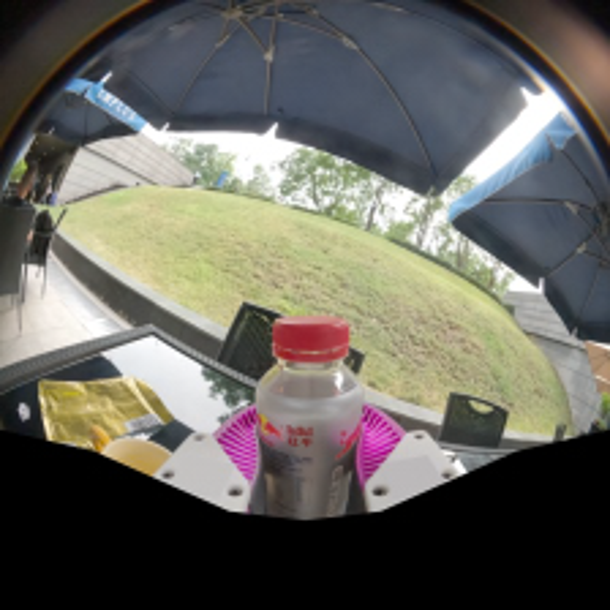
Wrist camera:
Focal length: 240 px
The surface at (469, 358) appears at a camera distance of 3.23 m.
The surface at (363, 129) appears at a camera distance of 1.24 m.
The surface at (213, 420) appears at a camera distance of 0.36 m.
